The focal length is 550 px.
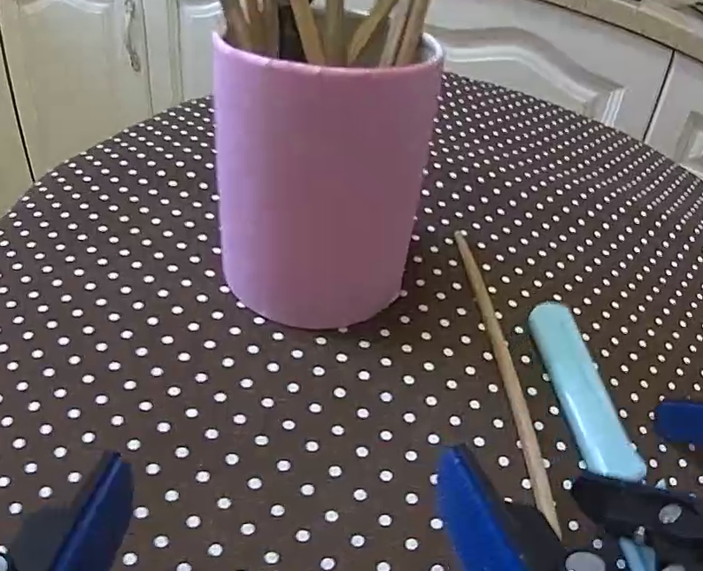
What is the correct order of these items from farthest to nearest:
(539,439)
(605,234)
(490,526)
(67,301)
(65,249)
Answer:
(605,234)
(65,249)
(67,301)
(539,439)
(490,526)

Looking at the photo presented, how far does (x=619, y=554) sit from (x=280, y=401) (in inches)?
4.92

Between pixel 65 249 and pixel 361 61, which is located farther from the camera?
pixel 65 249

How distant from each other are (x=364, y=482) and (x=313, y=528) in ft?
0.074

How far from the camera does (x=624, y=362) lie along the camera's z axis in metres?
0.217

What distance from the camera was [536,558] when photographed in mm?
79

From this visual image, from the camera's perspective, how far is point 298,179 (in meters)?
0.164

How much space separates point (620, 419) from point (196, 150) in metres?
0.258

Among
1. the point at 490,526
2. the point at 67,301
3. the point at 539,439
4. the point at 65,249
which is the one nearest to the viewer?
the point at 490,526

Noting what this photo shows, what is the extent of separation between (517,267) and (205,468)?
170 millimetres

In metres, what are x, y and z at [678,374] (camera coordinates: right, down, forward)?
(0.153, 0.038, 0.218)

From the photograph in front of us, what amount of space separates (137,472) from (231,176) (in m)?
0.101

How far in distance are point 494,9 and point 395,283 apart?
0.550m

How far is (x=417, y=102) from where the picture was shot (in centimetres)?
15.9

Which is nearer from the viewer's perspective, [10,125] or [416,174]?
[416,174]

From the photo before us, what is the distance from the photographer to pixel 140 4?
2.454 ft

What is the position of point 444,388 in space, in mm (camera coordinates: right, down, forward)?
(35, 37, 196)

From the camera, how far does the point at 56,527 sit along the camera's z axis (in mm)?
77

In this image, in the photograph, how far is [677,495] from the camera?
13.4 cm

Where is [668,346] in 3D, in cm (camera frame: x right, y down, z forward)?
(15.5, 2.7, 23.1)

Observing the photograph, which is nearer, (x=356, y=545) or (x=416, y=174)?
(x=356, y=545)

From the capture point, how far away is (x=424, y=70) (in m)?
0.153

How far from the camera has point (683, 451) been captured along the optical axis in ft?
0.608
